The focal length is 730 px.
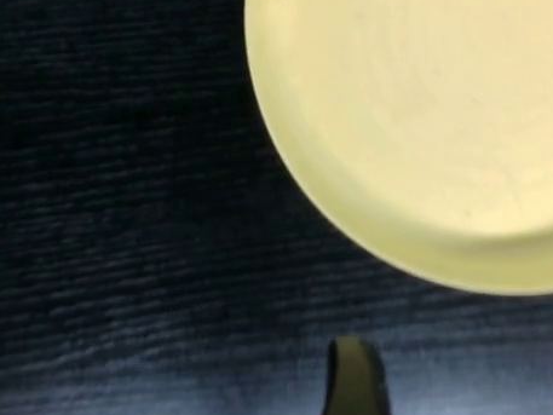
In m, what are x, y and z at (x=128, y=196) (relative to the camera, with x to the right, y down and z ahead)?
(-0.057, -0.004, 0.278)

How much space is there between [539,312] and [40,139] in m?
0.20

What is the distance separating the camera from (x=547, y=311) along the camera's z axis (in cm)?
28.8

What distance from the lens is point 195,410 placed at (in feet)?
0.94

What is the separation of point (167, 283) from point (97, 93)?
0.08 metres

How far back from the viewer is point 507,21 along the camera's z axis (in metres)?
0.28

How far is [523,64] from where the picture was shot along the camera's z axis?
278 millimetres

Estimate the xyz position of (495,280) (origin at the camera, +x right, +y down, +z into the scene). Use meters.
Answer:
(0.081, 0.027, 0.275)

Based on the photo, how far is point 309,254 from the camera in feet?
0.92

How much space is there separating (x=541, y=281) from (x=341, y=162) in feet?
0.28

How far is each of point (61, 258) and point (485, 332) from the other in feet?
0.55

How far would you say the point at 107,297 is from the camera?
0.28 meters

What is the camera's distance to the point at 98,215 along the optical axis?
279 mm

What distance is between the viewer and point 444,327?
286mm

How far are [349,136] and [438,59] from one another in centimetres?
4.3

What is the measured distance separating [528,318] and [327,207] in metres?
0.09

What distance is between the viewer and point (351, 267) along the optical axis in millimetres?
283

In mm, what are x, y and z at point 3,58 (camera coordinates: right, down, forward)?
(-102, -56, 271)
